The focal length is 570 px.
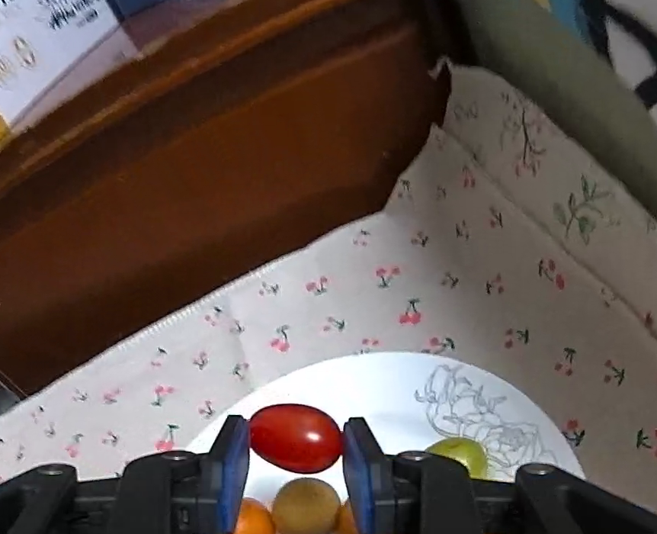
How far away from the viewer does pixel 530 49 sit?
233 millimetres

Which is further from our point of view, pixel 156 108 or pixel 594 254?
pixel 156 108

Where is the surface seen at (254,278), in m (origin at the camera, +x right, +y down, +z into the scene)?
(-0.048, 0.008, 0.372)

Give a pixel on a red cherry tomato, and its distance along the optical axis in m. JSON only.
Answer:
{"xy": [296, 437], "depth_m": 0.142}

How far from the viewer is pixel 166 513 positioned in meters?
0.074

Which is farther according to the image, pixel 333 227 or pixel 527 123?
pixel 333 227

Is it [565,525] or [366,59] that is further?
[366,59]

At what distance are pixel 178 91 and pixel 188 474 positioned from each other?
0.270 metres

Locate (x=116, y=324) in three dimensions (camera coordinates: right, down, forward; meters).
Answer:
(-0.166, 0.044, 0.424)

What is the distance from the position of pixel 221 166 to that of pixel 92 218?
0.320 feet

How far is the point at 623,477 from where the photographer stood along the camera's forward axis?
189mm

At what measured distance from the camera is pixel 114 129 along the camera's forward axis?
12.86 inches

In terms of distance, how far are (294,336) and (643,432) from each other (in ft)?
0.650

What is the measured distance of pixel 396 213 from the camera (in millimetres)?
356

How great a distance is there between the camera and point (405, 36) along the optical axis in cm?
31.8

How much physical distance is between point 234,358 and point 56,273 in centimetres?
16.5

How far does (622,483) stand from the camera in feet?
0.616

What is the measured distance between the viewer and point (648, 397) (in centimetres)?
19.5
